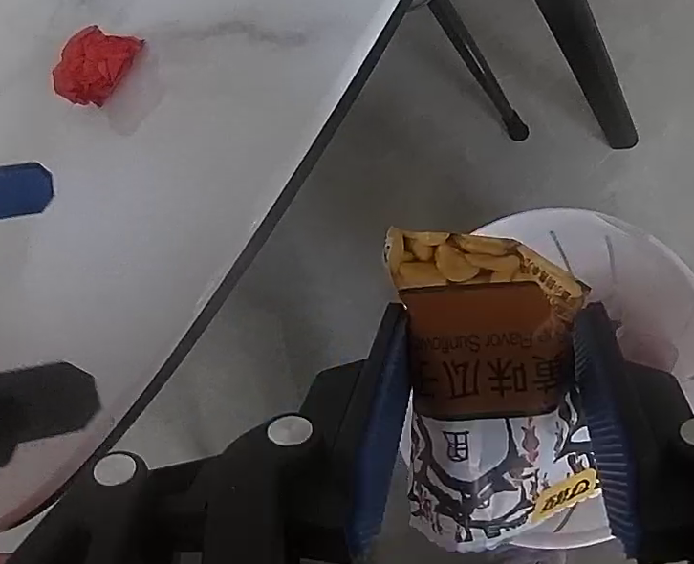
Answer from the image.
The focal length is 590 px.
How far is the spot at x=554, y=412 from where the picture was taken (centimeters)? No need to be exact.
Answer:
approximately 11 centimeters
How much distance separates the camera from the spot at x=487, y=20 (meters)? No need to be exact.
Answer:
approximately 1.17 meters
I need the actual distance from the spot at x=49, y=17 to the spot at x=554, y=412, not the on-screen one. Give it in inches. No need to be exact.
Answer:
approximately 25 inches
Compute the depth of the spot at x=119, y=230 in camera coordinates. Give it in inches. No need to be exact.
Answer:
approximately 13 inches
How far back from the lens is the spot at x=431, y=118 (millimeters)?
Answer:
approximately 1166 millimeters
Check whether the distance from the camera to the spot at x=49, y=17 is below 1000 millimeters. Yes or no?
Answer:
yes
